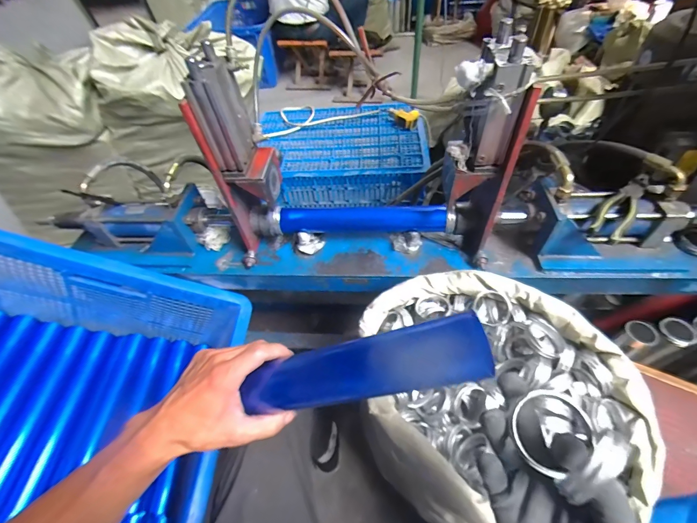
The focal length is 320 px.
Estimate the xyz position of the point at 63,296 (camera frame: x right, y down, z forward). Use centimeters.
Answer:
(-65.2, 7.9, 73.6)

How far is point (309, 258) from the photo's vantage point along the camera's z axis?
67.5 centimetres

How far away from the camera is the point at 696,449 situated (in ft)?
1.917

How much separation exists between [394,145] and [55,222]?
0.953 m

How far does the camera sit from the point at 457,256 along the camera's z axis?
0.642 m

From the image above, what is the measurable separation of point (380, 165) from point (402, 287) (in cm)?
61.9

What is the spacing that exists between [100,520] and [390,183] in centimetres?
101.6

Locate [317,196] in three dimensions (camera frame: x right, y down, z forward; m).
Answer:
(-0.111, -0.231, 1.144)

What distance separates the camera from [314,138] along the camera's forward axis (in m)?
1.173

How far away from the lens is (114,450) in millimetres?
291

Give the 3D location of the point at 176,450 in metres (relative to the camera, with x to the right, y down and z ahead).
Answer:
(-0.157, 0.172, 0.294)

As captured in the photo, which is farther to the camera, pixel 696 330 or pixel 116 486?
pixel 696 330

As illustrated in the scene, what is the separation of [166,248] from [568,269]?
793 mm

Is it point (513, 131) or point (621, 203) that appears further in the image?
point (621, 203)

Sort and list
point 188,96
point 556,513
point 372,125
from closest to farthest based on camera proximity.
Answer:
point 556,513 < point 188,96 < point 372,125

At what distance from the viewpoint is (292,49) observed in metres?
2.170

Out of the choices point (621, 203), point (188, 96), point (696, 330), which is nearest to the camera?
point (188, 96)

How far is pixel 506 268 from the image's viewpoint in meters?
0.611

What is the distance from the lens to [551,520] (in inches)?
10.13

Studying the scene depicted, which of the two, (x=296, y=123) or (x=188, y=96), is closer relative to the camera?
(x=188, y=96)

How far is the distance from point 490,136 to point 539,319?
0.965 feet

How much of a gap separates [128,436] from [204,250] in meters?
0.448

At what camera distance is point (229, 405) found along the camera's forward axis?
30.2 cm
